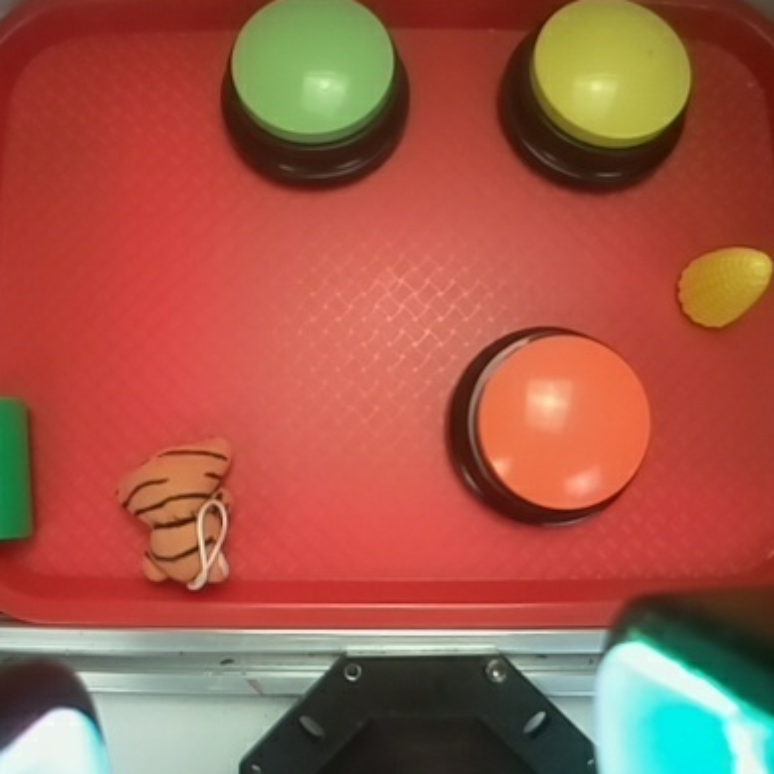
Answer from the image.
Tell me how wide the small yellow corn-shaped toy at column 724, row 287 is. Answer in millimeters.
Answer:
It measures about 40 millimeters.
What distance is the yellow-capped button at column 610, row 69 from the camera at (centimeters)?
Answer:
Approximately 27.0 centimeters.
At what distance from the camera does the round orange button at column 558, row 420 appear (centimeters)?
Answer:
Maybe 26.1 centimeters.
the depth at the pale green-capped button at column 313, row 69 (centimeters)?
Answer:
About 27.4 centimeters.
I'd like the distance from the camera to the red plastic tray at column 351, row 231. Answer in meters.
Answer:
I'd estimate 0.305 meters.
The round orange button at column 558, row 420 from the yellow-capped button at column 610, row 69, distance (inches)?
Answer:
About 6.0 inches.
